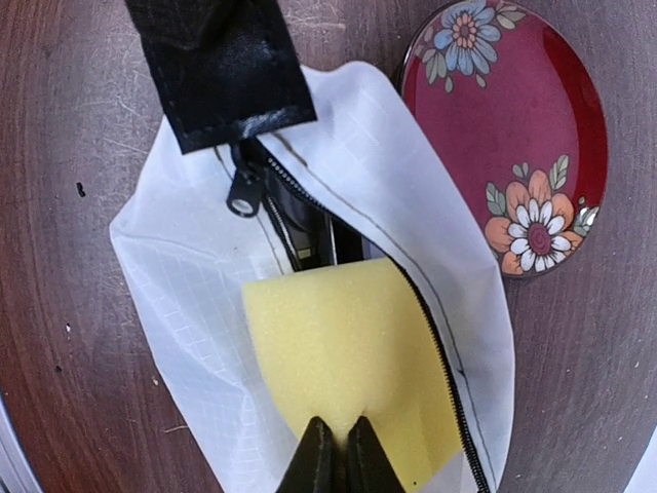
Determine whether the gripper is lined up with the yellow sponge to a tolerance of 4.4 centimeters.
Yes
Operator check: the red plate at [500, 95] left or right of TCP?
right
How far is the red plate in front of your fingers, counting only the direction they point? [cm] No need to be exact. Digits only.
12
